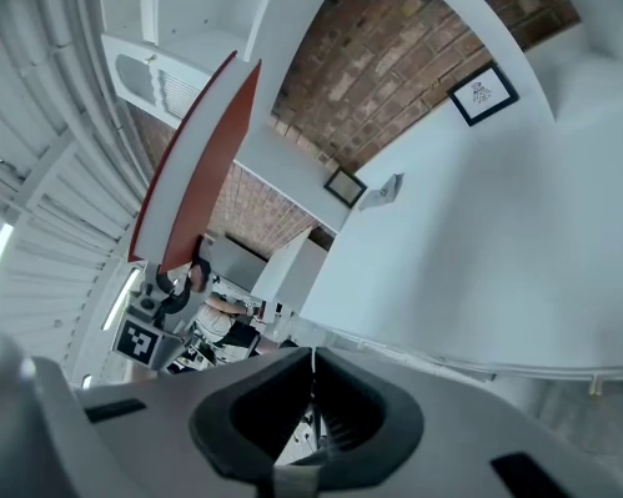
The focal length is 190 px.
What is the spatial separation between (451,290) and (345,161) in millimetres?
734

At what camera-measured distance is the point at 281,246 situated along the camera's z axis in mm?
2013

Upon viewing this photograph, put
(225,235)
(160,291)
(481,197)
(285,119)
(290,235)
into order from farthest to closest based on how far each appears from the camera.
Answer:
(225,235) > (290,235) > (285,119) > (481,197) > (160,291)

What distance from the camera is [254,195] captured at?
4.516ft

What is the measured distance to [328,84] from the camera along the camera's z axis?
1.768ft

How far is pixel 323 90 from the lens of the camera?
1.855 ft

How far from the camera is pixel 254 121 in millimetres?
595

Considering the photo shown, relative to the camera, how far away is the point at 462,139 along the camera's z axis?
0.374 meters

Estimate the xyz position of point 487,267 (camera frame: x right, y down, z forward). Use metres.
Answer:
(0.237, 0.023, 0.198)

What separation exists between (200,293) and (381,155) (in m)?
0.682

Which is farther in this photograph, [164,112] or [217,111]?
[164,112]

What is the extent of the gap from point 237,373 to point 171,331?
7.21 inches

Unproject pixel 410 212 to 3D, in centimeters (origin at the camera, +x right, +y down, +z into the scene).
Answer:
(23.8, -9.0, 42.5)

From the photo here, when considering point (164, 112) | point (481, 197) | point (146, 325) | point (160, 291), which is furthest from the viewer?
point (164, 112)

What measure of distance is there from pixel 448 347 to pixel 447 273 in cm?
11.3

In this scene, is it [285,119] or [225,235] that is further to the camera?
[225,235]

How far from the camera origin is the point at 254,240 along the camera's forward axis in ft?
7.340

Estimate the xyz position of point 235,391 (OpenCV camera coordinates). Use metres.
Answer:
(-0.029, 0.054, 0.059)

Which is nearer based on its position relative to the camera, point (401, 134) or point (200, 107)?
point (200, 107)

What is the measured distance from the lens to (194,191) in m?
0.169

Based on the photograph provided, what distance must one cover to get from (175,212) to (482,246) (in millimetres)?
377

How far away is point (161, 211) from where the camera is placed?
141 millimetres

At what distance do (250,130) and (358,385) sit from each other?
2.557ft
